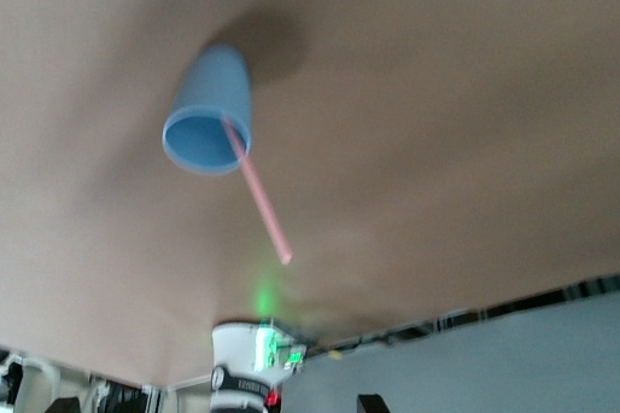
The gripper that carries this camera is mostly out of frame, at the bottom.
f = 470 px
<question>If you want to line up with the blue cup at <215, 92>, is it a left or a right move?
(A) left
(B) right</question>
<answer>A</answer>
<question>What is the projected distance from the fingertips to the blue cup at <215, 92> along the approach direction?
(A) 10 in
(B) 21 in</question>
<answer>A</answer>
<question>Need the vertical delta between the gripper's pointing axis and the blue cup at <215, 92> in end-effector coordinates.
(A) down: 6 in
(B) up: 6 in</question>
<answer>B</answer>
